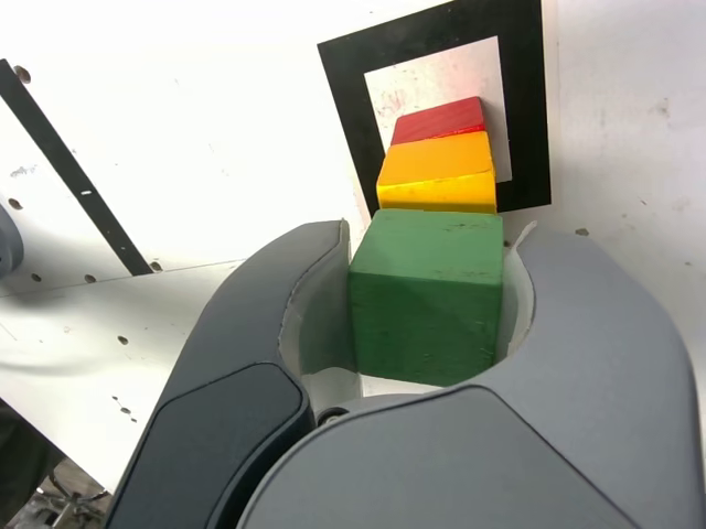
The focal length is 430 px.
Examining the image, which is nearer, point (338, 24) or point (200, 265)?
point (338, 24)

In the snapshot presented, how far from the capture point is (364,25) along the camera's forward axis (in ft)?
0.632

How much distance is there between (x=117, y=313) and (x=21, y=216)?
9.7cm

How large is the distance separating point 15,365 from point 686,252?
56.0 cm

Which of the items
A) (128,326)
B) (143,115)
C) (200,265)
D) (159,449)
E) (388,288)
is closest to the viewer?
(159,449)

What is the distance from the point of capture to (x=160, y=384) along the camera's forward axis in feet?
1.308

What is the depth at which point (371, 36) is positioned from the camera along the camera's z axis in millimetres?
195

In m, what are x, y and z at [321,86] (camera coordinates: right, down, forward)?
(-0.014, -0.088, 0.212)

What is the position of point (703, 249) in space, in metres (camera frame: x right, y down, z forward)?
(0.187, -0.008, 0.226)

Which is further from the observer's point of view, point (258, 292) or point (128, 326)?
point (128, 326)

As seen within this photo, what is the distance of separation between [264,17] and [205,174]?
0.312ft

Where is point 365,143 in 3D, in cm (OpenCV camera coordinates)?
(0.8, -6.4, 22.6)

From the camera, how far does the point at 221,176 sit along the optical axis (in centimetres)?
25.3

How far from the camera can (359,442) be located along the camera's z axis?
0.189 feet

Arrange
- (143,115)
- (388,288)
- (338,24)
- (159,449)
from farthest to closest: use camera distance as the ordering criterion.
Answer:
(143,115) > (338,24) > (388,288) > (159,449)

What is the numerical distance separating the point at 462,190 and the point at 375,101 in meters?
0.091

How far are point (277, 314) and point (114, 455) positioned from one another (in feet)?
1.805

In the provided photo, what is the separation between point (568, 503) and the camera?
0.159 ft

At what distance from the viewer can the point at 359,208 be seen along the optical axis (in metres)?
0.250

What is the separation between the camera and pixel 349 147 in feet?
0.750

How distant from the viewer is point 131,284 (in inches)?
12.74

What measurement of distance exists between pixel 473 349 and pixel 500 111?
137 millimetres

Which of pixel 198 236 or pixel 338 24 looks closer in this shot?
pixel 338 24
